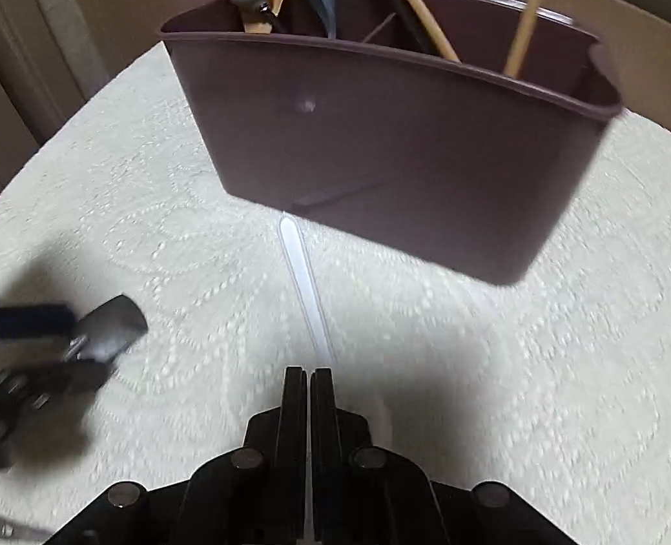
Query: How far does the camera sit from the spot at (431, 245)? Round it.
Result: Approx. 18 centimetres.
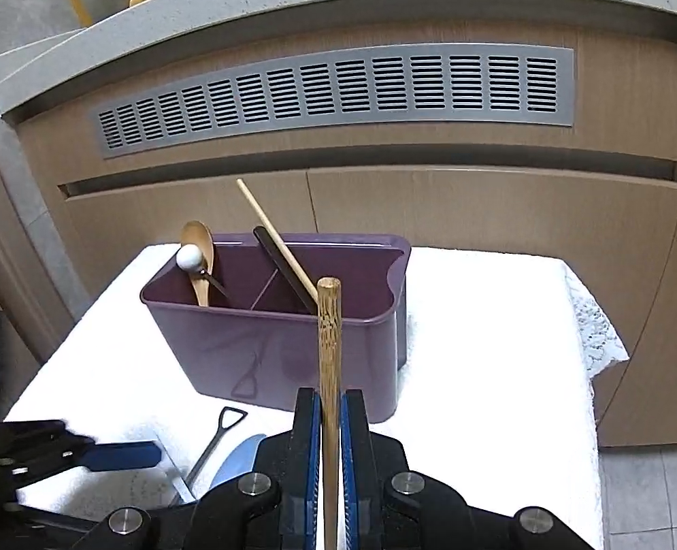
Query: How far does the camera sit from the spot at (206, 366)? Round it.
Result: Approx. 31 centimetres.
